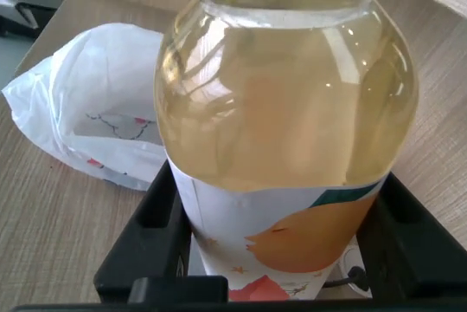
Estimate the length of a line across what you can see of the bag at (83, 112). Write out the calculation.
Actual span ≈ 13.0 cm
Edge pixels: (81, 34), (86, 173)
Apparent span = sqrt((86 - 81)^2 + (173 - 34)^2) = 139 px
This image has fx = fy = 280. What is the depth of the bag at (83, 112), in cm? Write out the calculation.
Distance from the camera = focal length * actual span / apparent span = 280 * 13.0 / 139 = 26.2 cm
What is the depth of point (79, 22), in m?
0.461
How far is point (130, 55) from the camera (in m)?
0.327
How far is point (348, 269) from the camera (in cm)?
29.4
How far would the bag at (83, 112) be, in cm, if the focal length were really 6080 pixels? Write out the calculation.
Distance from the camera = focal length * actual span / apparent span = 6080 * 13.0 / 139 = 568.6 cm
